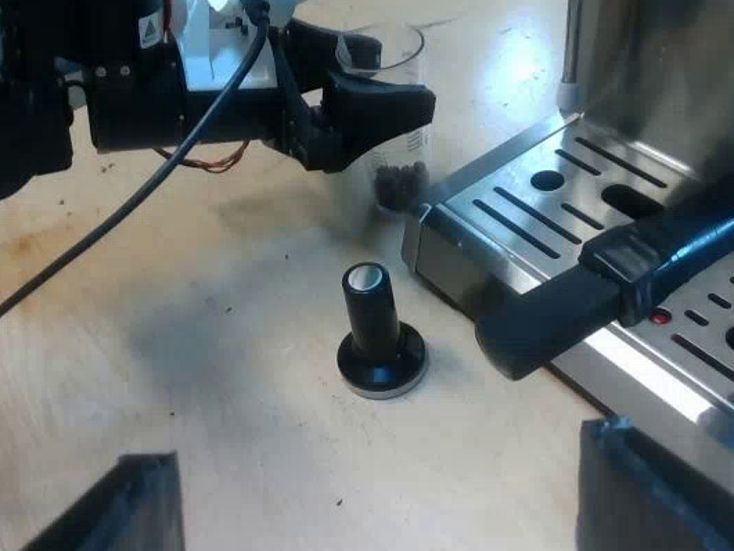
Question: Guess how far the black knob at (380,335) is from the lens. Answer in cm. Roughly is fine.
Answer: 45 centimeters or so.

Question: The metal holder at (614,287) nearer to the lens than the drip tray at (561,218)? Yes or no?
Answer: yes

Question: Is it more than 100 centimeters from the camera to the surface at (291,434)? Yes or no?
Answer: no

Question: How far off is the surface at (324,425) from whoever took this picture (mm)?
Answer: 454 millimeters, roughly.

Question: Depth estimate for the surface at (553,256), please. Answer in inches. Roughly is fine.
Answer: About 17 inches.

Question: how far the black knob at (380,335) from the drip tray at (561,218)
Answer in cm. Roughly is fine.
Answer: approx 12 centimeters

